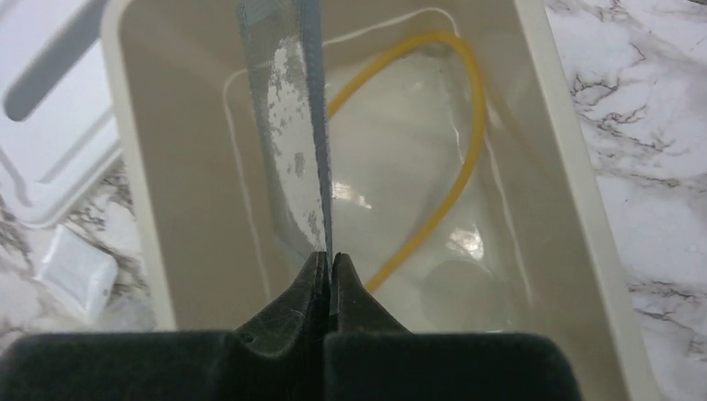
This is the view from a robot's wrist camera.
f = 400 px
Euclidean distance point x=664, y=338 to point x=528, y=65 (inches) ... 9
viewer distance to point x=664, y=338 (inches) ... 11
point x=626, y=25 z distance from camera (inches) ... 12
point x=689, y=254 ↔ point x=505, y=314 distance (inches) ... 5
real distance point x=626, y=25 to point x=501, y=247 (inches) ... 8
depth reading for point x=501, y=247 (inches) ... 12
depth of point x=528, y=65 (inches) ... 7
